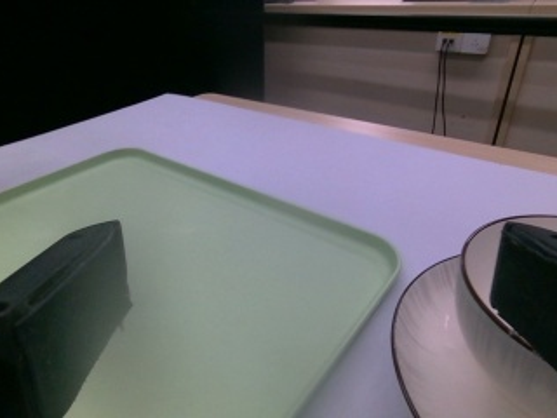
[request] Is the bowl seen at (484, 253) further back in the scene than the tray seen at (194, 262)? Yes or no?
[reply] No
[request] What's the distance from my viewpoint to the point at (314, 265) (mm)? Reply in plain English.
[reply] Looking through the camera, the point at (314, 265) is about 287 millimeters away.
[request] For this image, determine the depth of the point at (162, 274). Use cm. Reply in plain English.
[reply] The point at (162, 274) has a depth from the camera of 28.5 centimeters.
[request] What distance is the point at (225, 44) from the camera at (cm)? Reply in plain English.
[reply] The point at (225, 44) lies at roughly 138.5 centimeters from the camera.
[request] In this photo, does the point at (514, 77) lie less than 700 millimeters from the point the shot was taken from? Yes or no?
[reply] No
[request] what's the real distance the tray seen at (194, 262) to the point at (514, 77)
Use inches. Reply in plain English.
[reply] The vector from the tray seen at (194, 262) to the point at (514, 77) has a length of 55.7 inches.
